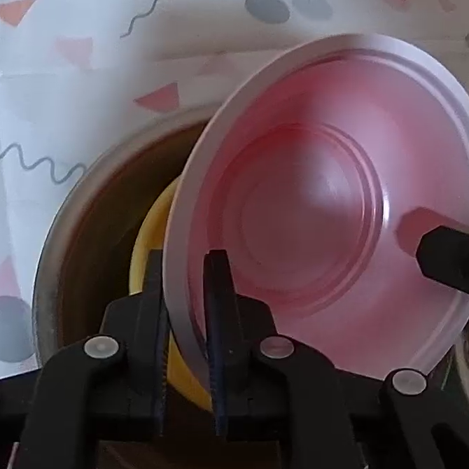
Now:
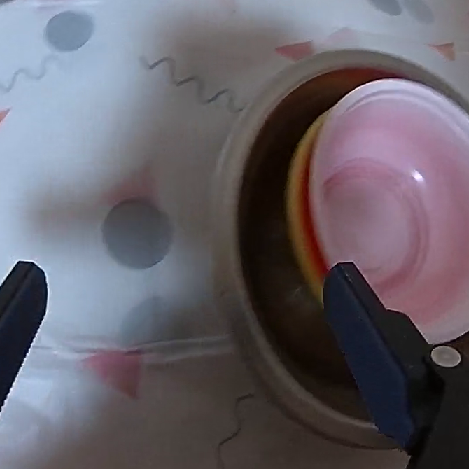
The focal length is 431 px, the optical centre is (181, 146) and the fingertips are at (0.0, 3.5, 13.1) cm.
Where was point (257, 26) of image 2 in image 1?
[115, 78]
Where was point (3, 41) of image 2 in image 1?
out of view
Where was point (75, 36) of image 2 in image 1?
out of view
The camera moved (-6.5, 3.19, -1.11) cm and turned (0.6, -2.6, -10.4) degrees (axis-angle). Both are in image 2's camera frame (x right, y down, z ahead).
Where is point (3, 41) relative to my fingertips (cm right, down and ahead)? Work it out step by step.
Match in image 1: out of view, so can't triangulate
Depth ≈ 21.4 cm
Right of the camera ≈ -9.6 cm
Down from the camera ≈ -5.7 cm
From the fingertips = (right, down, depth) - fingertips = (-9.6, -5.7, 21.4) - (0.0, 3.5, 13.1) = (-9.6, -9.2, 8.3) cm
If I closed now, would that point be between the fingertips? no
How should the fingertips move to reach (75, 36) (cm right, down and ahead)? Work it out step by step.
Match in image 1: out of view, so can't triangulate
Depth ≈ 22.1 cm
Right of the camera ≈ -5.7 cm
Down from the camera ≈ -5.9 cm
From the fingertips = (right, down, depth) - fingertips = (-5.7, -5.9, 22.1) - (0.0, 3.5, 13.1) = (-5.7, -9.4, 9.0) cm
If I closed now, would that point be between the fingertips? no
